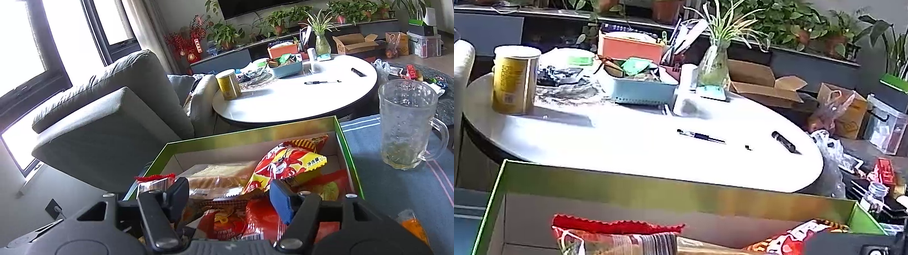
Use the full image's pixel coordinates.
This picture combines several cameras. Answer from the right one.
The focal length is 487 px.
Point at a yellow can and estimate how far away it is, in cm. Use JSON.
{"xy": [515, 78], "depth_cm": 78.8}
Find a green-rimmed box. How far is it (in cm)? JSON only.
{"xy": [556, 179], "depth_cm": 30.1}
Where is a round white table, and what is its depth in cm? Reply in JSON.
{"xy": [653, 150], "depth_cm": 76.3}
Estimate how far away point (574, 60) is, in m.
1.043
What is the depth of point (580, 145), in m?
0.741
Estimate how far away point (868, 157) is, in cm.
217.5
